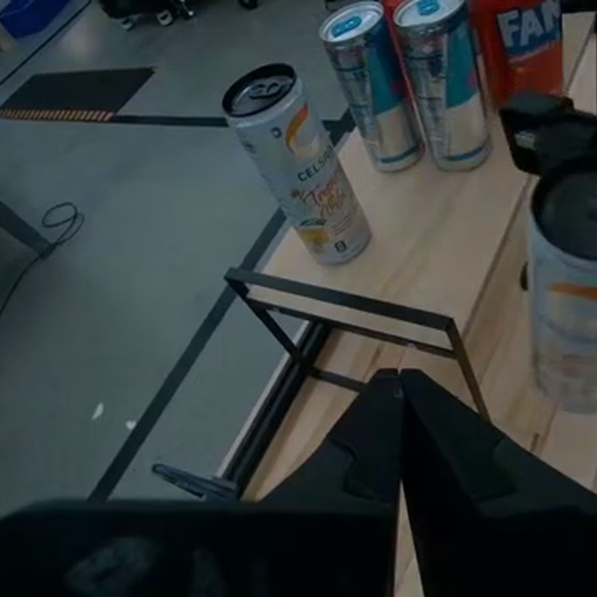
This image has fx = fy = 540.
### Told to pick the object farther left in the photo, which should the robot choose: the red can at pixel (506, 43) or the silver can at pixel (277, 130)?
the silver can

### Which of the silver can at pixel (277, 130) or the red can at pixel (506, 43) would come nearer the other if slid rightward in the camera's view?
the silver can

### If this image were displayed mirrored, would the blue can at pixel (461, 155) show up on the right or left half?
left

